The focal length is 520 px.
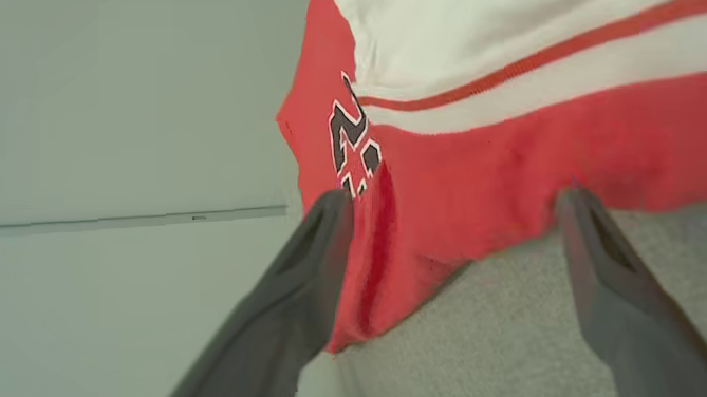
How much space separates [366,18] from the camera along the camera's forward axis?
8.66 inches

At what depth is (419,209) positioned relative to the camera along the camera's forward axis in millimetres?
205

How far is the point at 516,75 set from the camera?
0.451ft

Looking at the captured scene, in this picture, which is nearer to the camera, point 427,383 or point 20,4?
point 427,383

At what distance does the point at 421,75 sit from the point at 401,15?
0.090 feet

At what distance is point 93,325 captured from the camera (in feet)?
3.957

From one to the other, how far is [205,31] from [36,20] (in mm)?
232

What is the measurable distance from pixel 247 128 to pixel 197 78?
174mm

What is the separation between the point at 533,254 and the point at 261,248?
1271 mm

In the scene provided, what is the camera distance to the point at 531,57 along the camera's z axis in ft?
0.429

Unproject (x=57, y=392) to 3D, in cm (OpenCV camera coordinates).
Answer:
(-57.4, 37.8, 113.3)

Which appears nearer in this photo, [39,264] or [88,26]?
[88,26]

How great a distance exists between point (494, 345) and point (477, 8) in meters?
0.124

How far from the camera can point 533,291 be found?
0.551 ft

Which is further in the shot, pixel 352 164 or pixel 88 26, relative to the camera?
pixel 88 26

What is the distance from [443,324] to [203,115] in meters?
0.924

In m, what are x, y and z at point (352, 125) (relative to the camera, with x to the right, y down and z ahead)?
(0.000, -0.040, 0.285)

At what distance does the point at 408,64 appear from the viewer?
0.620 ft

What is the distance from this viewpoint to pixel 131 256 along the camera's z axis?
127.6 cm

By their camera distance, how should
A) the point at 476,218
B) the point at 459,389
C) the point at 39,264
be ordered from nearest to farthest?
the point at 476,218 → the point at 459,389 → the point at 39,264

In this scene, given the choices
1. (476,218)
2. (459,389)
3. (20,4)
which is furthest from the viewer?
(20,4)

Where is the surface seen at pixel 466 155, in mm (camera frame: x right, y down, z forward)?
(37, -14, 169)

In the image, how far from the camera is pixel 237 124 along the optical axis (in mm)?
1107
